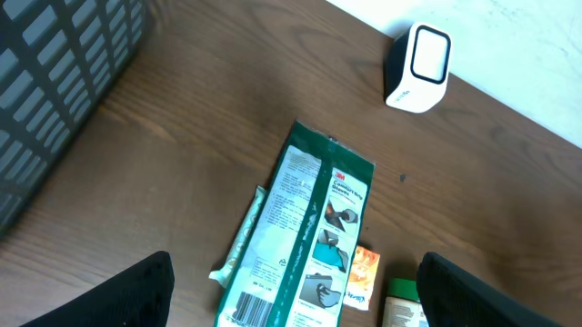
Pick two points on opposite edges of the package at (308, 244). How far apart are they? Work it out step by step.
Physical span: about 12.9 cm
Endpoints: (254, 223), (350, 261)
Apparent span = sqrt((350 - 254)^2 + (261 - 223)^2) = 103 px
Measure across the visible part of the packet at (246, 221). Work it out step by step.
Physical span: about 12.4 cm
Endpoints: (217, 280), (263, 189)
Apparent span = sqrt((263 - 217)^2 + (280 - 189)^2) = 102 px
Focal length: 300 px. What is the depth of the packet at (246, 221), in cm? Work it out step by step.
Distance from the camera = focal length * physical span / apparent span = 300 * 12.4 / 102 = 36.5 cm
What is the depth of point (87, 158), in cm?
33.1
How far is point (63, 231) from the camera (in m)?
0.306
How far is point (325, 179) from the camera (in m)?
0.404
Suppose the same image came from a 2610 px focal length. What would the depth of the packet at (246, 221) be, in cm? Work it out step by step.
Distance from the camera = focal length * physical span / apparent span = 2610 * 12.4 / 102 = 317.3 cm
